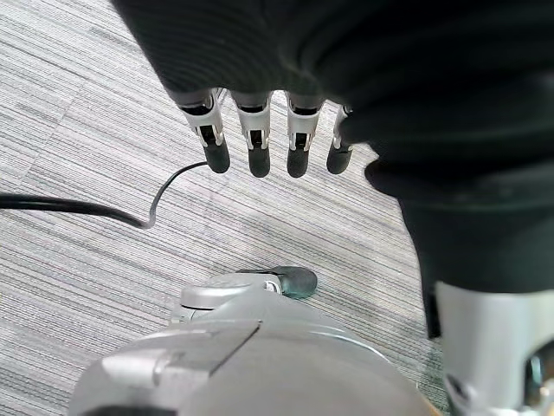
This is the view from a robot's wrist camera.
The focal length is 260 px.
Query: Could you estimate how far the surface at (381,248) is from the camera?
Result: 60.6 centimetres
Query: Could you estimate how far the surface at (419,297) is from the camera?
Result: 60.3 centimetres
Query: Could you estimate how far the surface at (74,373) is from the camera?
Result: 46.1 centimetres
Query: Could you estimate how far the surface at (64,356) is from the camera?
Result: 46.2 centimetres
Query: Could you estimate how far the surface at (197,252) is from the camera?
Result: 53.4 centimetres
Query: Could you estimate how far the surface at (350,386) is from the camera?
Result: 8.9 centimetres
